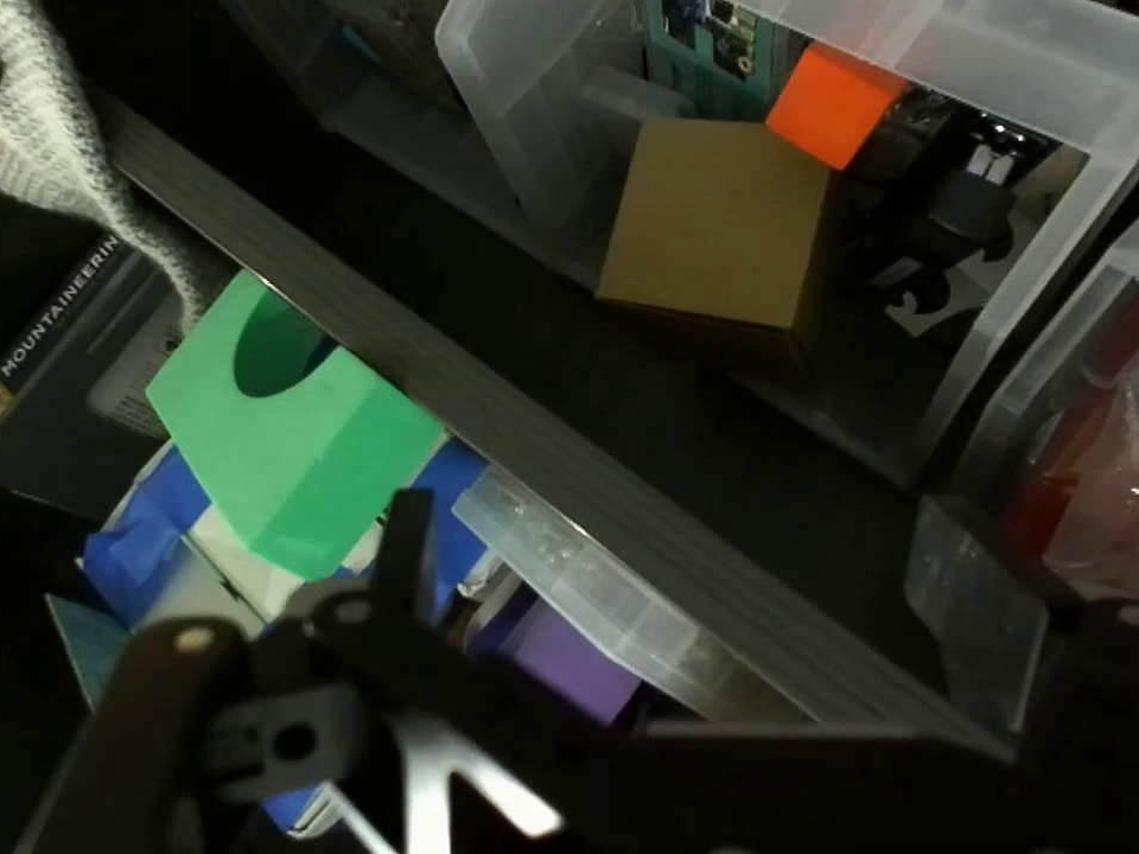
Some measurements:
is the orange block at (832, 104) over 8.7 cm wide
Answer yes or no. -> No.
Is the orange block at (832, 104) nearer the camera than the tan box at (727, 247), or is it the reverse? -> It's the orange block.
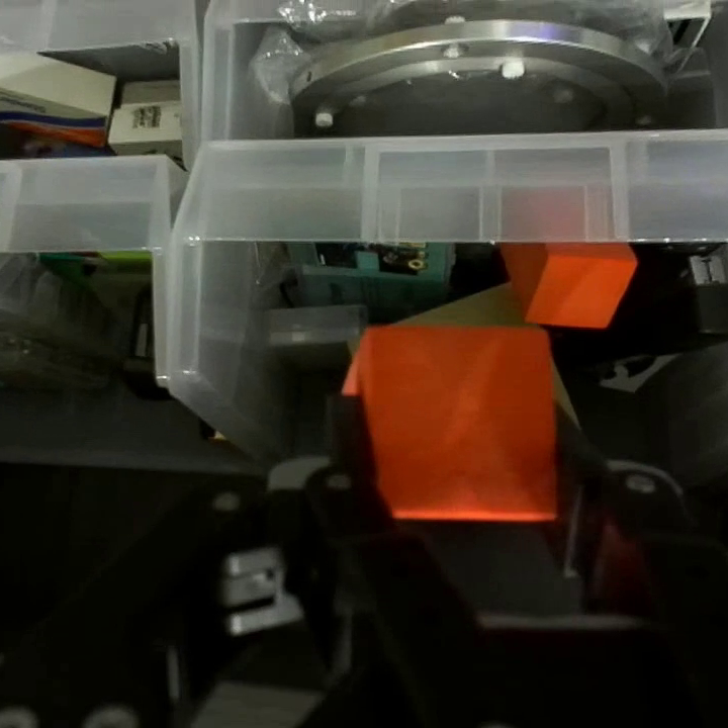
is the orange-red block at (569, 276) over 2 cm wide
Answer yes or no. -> Yes.
